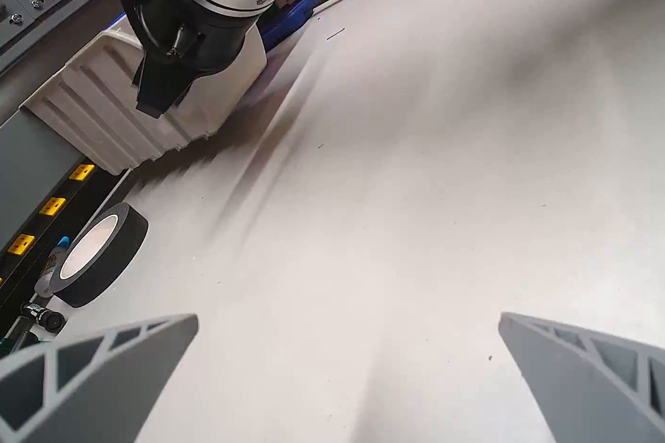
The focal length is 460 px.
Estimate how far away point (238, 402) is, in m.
0.214
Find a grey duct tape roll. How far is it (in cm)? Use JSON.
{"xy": [99, 254], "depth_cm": 39.5}
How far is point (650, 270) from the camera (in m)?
0.147
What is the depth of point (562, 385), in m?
0.090
